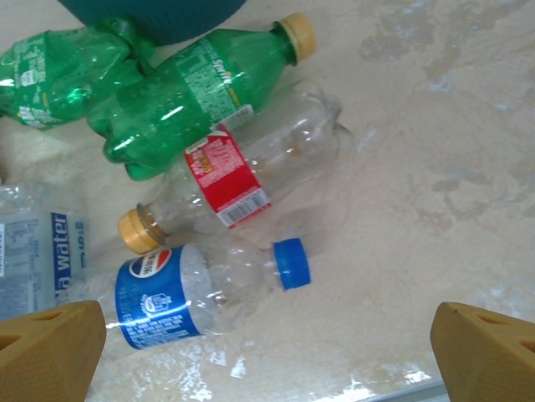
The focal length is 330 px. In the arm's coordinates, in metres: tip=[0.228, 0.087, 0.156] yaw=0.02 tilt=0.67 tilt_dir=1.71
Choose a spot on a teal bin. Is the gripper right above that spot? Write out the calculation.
Teal bin: pixel (171, 21)
Going straight down, the gripper lands at: (286, 289)
Error right in the picture ≈ -0.084 m
Error up in the picture ≈ 0.196 m
Picture right, in the arm's axes = (cos(yaw), sin(yaw)) = (cos(0.02), sin(0.02)) = (1.000, 0.020)
Picture up, in the arm's axes = (-sin(yaw), cos(yaw)) = (-0.020, 1.000)
Move = error right · picture right + error up · picture up = -0.084 · (1.000, 0.020) + 0.196 · (-0.020, 1.000) = (-0.088, 0.194) m
Target = tip + move = (0.228, 0.087) + (-0.088, 0.194) = (0.140, 0.281) m
Length of the move = √((-0.088)² + 0.194²) = 0.213 m
Lined up (within 0.02 m)? 0.213 ≥ 0.02, so no
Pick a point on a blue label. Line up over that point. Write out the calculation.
Blue label: pixel (153, 313)
Going straight down, the gripper lands at: (286, 289)
Error right in the picture ≈ -0.074 m
Error up in the picture ≈ -0.013 m
Picture right, in the arm's axes = (cos(yaw), sin(yaw)) = (cos(0.02), sin(0.02)) = (1.000, 0.020)
Picture up, in the arm's axes = (-sin(yaw), cos(yaw)) = (-0.020, 1.000)
Move = error right · picture right + error up · picture up = -0.074 · (1.000, 0.020) + (-0.013) · (-0.020, 1.000) = (-0.074, -0.014) m
Target = tip + move = (0.228, 0.087) + (-0.074, -0.014) = (0.154, 0.073) m
Length of the move = √((-0.074)² + (-0.014)²) = 0.075 m
Already lined up (within 0.02 m)? 0.075 ≥ 0.02, so no
